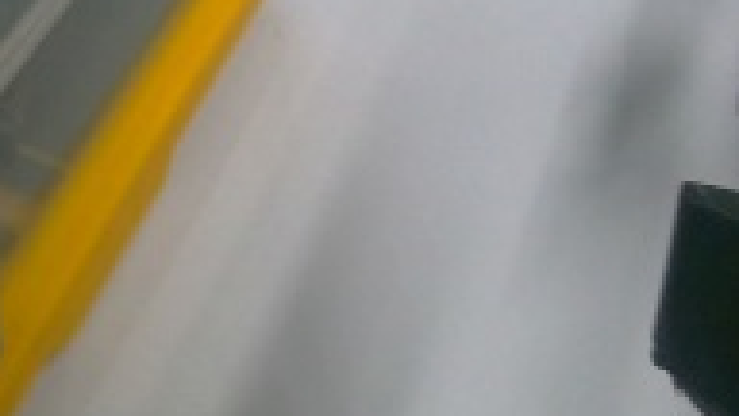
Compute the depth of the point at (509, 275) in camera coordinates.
220 mm
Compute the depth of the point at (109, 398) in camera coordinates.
187 mm
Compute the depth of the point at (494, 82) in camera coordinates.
250 mm
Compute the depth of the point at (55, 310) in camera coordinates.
174 mm
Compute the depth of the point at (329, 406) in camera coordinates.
195 mm
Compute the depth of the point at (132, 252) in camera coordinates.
206 mm
